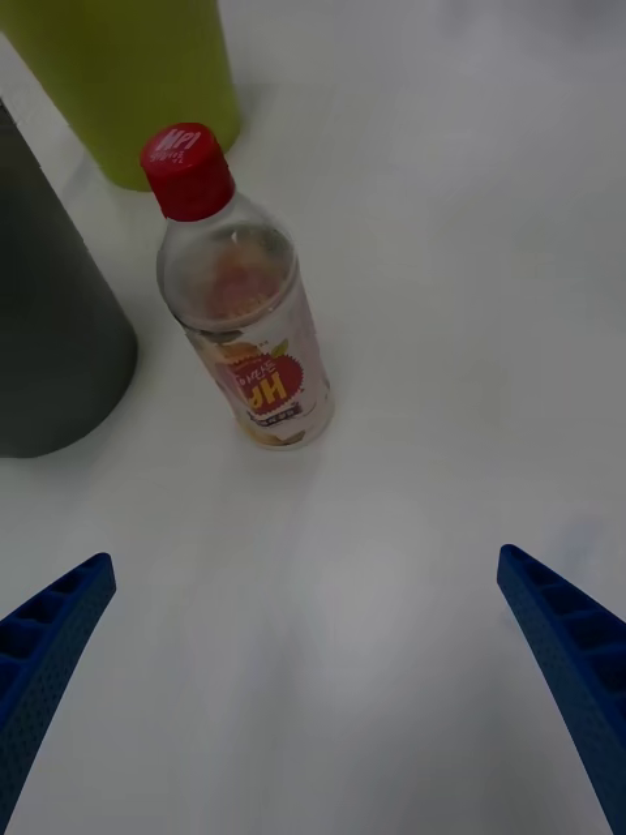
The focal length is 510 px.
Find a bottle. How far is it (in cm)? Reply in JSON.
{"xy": [238, 288], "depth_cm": 22.5}
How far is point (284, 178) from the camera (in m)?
0.479
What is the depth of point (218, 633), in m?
0.311
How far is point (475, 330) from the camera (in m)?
0.373
